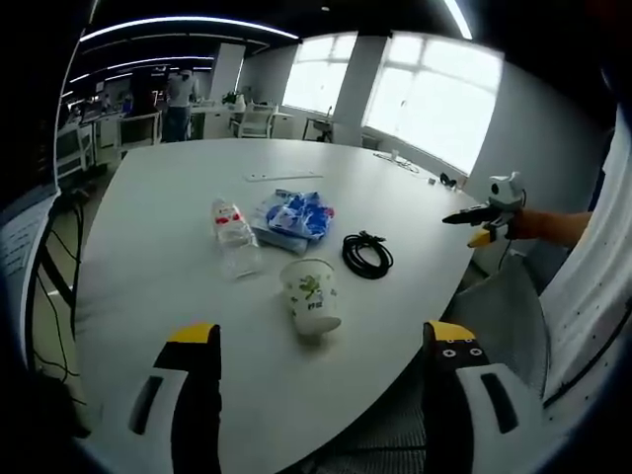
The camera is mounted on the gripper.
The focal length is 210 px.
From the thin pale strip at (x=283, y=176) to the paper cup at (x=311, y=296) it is 50.9 cm.
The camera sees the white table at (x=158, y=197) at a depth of 38.3 cm.
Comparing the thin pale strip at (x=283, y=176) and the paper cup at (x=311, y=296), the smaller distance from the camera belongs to the paper cup.
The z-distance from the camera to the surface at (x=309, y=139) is 329.5 cm.
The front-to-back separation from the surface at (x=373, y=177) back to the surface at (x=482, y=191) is 83.5 cm.
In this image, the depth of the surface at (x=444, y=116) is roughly 192.0 cm.
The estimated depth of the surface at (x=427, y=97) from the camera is 199.7 cm.
